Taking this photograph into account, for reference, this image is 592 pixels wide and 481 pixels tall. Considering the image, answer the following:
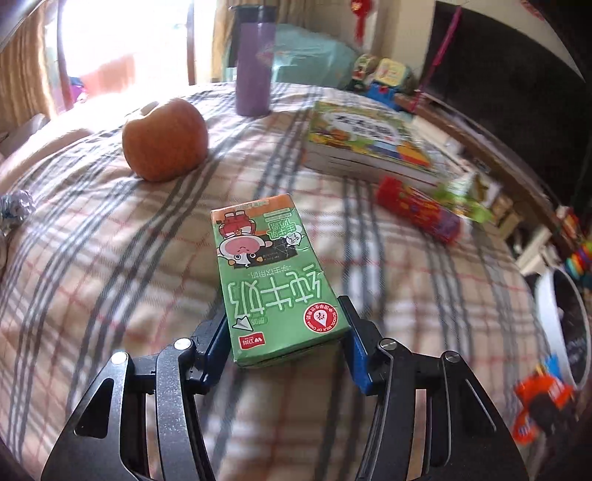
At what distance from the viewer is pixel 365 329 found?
85 mm

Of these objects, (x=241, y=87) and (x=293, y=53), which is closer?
(x=241, y=87)

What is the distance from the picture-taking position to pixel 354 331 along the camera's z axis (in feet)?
0.28

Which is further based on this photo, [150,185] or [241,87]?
[241,87]

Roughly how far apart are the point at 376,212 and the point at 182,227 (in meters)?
0.16

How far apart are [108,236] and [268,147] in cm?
18.9

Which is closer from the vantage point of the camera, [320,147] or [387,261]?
[387,261]

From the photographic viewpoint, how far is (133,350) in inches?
3.95

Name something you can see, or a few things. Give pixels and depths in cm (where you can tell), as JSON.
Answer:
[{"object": "red tube", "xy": [418, 214], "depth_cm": 17.8}, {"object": "bin", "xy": [551, 315]}, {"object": "apple", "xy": [164, 140], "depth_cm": 17.0}, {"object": "crumpled foil ball", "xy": [14, 211]}, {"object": "purple flask", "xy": [254, 74], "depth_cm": 27.5}, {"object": "plaid bedspread", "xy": [92, 278], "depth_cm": 12.0}]

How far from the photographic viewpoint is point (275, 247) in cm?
10.8

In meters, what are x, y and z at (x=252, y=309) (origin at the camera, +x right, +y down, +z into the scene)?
(-0.013, 0.026, 0.089)

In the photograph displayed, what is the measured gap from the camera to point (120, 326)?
0.11m

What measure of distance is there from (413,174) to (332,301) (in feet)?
0.65

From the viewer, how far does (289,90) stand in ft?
1.36

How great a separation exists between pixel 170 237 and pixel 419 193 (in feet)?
0.70

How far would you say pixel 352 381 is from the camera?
0.10 metres

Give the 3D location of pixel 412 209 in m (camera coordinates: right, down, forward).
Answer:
(0.114, -0.030, 0.180)

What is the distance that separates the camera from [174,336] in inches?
4.35
